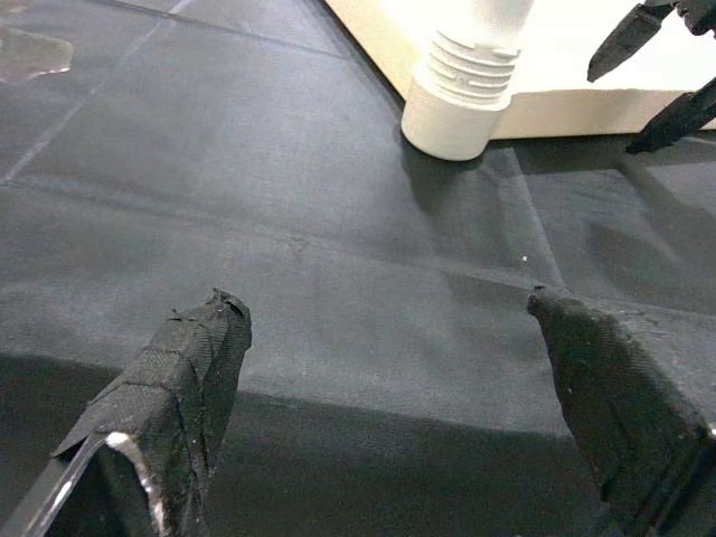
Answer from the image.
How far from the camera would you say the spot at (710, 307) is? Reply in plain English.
Along the camera's viewing axis, the spot at (710, 307) is 258 millimetres out.
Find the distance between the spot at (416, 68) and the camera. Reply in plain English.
The depth of the spot at (416, 68) is 273 millimetres.
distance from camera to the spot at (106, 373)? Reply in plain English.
The range from the camera to the spot at (106, 373) is 161 millimetres.
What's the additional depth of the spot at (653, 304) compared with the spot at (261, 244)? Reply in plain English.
Compared with the spot at (261, 244), the spot at (653, 304) is farther from the lens by 37 millimetres.
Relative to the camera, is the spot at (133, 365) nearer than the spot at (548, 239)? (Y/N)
Y
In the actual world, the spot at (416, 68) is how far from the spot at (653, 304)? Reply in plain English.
Going straight from the spot at (416, 68) to the spot at (653, 304) covers 192 millimetres.
